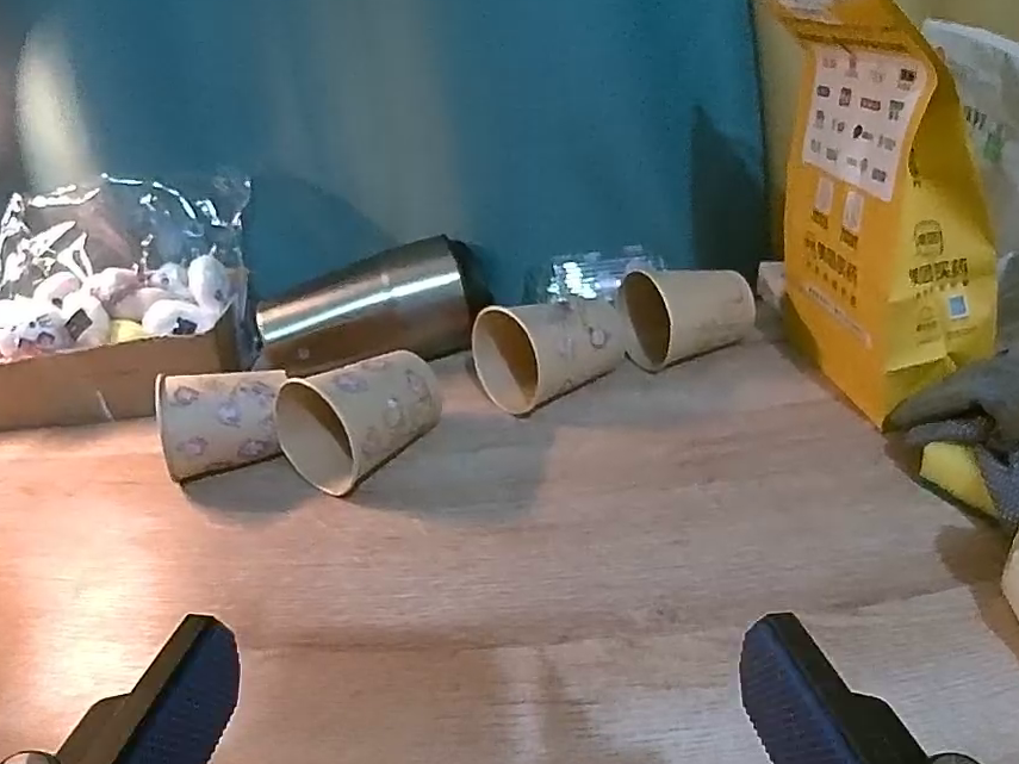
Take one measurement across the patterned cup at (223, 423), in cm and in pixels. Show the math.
Physical size ≈ 5.9 cm
Edges: (220, 374), (226, 471)
Size in the image = √((226 - 220)² + (471 - 374)²) = 97 px
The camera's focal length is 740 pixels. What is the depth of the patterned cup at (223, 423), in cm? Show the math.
Distance = focal length · physical size / size in the image = 740 · 5.9 / 97 = 45.0 cm
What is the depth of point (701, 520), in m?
0.360
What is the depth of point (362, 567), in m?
0.359
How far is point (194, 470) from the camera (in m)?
0.421
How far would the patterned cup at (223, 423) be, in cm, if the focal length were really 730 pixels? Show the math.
Distance = focal length · physical size / size in the image = 730 · 5.9 / 97 = 44.4 cm
